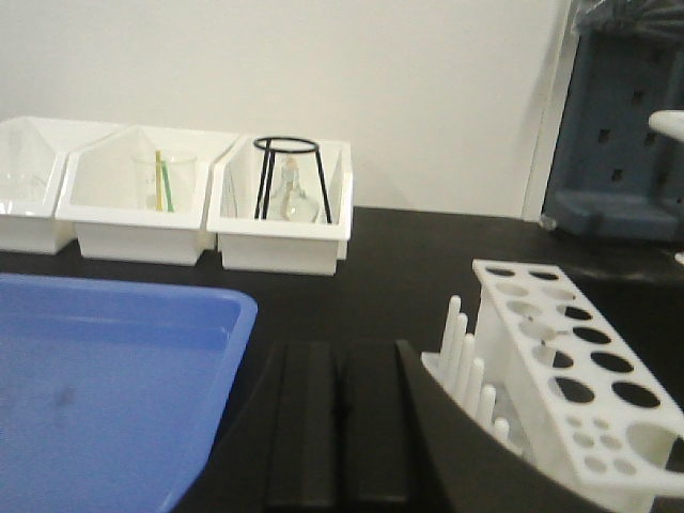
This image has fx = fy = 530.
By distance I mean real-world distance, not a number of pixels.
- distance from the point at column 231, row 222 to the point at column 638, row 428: 41.6 cm
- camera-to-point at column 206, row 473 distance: 7.1 cm
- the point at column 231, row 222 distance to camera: 56.4 cm
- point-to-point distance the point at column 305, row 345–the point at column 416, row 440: 3.6 cm
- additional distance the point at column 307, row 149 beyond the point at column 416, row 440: 59.5 cm
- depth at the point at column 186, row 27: 76.4 cm
